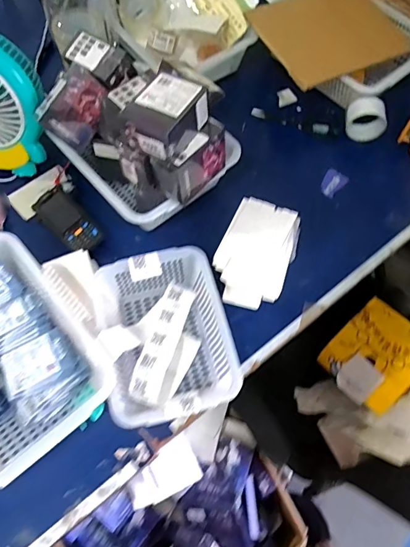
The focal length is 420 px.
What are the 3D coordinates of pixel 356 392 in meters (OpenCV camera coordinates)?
(0.339, 0.266, 0.946)

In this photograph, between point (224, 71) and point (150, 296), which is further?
point (224, 71)

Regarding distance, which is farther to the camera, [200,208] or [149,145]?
[200,208]

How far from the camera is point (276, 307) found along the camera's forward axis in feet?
2.578

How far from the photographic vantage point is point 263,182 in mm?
894

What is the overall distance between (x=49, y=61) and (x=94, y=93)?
409 mm

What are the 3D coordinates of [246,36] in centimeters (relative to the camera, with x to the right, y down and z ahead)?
(9.8, -55.9, 99.5)

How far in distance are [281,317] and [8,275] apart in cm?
48.4

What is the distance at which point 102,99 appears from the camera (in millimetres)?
742

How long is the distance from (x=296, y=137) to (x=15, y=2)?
0.976 m

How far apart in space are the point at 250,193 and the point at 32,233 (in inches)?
17.85

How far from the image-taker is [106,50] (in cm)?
76.9

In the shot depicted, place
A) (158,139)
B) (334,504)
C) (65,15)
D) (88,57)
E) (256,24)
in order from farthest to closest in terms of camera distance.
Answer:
1. (334,504)
2. (256,24)
3. (65,15)
4. (88,57)
5. (158,139)

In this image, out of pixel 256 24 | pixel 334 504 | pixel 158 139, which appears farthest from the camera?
pixel 334 504

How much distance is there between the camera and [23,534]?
24.54 inches

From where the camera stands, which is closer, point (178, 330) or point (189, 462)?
point (178, 330)

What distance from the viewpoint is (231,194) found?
0.858m

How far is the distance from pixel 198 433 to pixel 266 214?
0.440m

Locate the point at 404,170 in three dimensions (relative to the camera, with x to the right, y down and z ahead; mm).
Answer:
(445, -231, 945)

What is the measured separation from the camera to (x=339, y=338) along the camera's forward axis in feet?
3.240

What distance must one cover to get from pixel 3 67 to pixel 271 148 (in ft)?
1.821

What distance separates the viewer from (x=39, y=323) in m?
0.682

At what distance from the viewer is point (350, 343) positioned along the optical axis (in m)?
0.976
